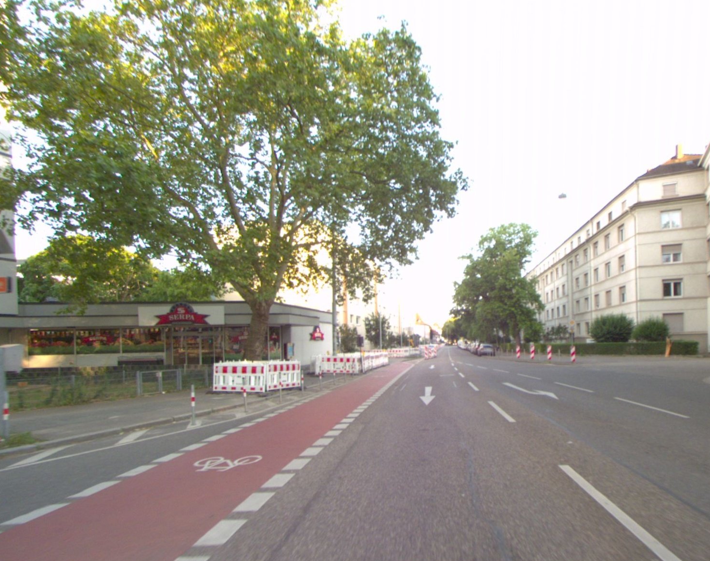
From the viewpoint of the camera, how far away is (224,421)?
36.7 feet

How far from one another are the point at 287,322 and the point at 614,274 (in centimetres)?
3500

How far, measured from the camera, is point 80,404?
14.2 m

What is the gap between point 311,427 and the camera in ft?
30.4

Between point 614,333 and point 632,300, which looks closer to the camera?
point 614,333

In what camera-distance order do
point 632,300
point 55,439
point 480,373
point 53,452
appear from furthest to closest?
point 632,300 > point 480,373 > point 55,439 > point 53,452

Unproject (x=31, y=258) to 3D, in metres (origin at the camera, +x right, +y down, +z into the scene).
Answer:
(-36.24, -1.90, 57.98)

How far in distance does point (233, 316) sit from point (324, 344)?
11553 millimetres

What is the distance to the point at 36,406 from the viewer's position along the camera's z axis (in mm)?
14465

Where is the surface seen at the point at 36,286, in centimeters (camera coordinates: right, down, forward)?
(-3408, 133, 5481)

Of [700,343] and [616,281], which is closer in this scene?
[700,343]

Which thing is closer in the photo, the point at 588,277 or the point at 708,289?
the point at 708,289

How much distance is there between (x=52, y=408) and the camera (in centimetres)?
1346

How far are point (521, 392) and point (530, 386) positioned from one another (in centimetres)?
165

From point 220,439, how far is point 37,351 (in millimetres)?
23131

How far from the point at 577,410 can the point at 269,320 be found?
1683 centimetres

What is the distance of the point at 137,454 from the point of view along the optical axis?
771 cm

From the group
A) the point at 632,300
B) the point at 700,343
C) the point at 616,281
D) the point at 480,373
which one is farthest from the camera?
the point at 616,281

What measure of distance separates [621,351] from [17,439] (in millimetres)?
34764

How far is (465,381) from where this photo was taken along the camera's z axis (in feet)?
56.8

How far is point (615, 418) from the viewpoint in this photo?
7.87 m

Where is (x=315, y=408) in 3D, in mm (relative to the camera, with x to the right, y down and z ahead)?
(-1030, 3639, 12294)

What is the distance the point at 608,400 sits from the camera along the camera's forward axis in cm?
1036
